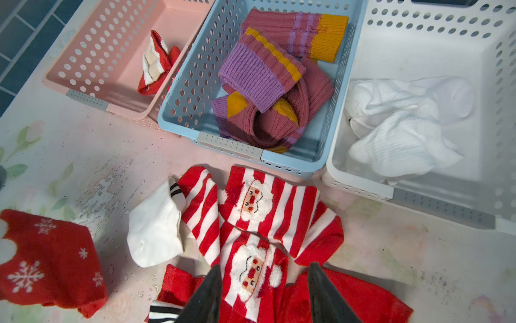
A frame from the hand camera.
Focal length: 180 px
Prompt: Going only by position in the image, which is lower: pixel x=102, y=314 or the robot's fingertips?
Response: In the image, pixel x=102, y=314 appears lower than the robot's fingertips.

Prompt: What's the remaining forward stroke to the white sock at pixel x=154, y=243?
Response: I'd say 11.5 centimetres.

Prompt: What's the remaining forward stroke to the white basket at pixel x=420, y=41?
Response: I'd say 29.6 centimetres.

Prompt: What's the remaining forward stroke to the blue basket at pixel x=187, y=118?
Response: I'd say 21.1 centimetres.

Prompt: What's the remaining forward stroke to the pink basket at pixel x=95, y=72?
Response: I'd say 30.2 centimetres.

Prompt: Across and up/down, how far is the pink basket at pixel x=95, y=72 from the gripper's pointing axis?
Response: Move the gripper 30.3 centimetres left and 8.5 centimetres up.

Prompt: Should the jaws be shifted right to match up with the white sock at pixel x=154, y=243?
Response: No.

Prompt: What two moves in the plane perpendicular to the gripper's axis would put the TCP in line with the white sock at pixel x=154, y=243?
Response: In the gripper's own frame, pointing the fingers straight at the white sock at pixel x=154, y=243 calls for a shift of 14.6 centimetres left and 11.1 centimetres down.

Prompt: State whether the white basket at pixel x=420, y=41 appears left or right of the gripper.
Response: Right, no doubt.

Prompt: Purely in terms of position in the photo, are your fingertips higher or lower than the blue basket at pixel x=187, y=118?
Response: The fingertips are lower in the photo.

